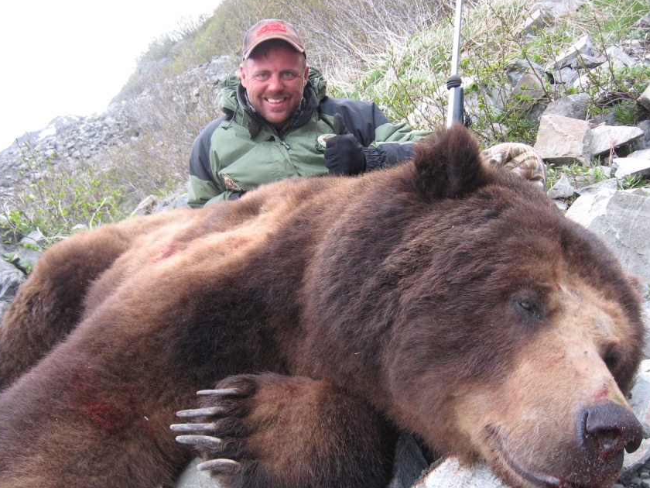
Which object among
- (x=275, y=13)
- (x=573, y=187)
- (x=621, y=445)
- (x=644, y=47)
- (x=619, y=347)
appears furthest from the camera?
(x=275, y=13)

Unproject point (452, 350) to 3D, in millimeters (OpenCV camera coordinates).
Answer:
(333, 279, 1542)

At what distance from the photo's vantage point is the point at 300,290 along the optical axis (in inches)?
77.2

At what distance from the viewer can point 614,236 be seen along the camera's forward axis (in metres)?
2.75

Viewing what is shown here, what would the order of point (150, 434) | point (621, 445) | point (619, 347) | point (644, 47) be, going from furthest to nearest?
point (644, 47)
point (150, 434)
point (619, 347)
point (621, 445)

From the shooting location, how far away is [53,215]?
6.17m

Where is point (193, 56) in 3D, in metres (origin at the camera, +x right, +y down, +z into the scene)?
(-3.45, -4.93, 15.59)

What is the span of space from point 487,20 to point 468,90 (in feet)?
6.42

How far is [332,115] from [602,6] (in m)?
4.05

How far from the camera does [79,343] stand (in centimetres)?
200

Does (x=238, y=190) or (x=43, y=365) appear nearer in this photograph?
(x=43, y=365)

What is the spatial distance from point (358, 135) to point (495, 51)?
2894 mm

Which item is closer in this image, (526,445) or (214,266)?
(526,445)

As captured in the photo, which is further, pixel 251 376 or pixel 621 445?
pixel 251 376

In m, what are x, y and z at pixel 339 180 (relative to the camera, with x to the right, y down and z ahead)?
(0.06, -0.26, 2.41)

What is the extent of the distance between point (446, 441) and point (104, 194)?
25.3 feet

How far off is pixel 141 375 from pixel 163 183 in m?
8.00

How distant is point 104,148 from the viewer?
13899 mm

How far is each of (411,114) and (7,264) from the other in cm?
348

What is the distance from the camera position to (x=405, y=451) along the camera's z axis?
1964 millimetres

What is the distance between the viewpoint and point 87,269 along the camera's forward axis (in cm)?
306

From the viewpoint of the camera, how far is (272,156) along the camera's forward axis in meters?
3.61

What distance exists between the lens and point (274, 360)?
2.03 meters
